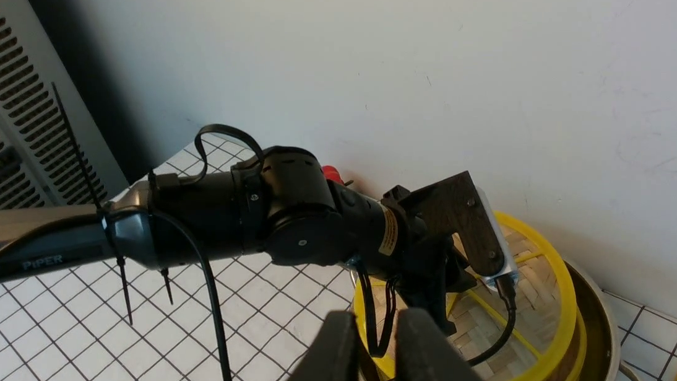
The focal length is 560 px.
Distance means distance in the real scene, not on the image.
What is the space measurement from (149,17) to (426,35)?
0.547 metres

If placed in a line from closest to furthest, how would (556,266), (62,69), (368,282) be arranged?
(368,282) < (556,266) < (62,69)

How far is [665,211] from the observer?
569 mm

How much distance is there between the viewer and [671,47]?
47.2 cm

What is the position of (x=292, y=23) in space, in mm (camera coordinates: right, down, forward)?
(-60, -219, 745)

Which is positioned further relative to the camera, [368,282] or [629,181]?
[629,181]

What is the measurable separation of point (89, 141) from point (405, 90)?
2.831 ft

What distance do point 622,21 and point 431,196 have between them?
22.7 cm

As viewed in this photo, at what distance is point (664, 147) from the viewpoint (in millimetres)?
530

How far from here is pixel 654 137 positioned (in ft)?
1.736

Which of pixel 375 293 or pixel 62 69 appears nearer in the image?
pixel 375 293

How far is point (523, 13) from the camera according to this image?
0.535m

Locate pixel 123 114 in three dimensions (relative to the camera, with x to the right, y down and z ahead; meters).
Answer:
(-0.476, -0.168, 1.270)

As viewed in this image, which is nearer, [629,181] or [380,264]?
[380,264]

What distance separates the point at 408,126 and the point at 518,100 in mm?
164

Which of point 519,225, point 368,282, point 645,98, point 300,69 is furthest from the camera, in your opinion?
point 300,69

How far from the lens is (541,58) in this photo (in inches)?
21.71

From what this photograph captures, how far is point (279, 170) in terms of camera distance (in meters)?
0.380

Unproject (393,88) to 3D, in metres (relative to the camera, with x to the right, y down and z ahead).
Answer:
(0.068, -0.127, 0.702)

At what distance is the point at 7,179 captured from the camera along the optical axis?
1.146 metres

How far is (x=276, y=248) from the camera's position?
1.219ft

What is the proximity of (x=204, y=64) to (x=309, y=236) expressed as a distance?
0.647 meters

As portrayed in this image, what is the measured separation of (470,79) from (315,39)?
0.733 feet
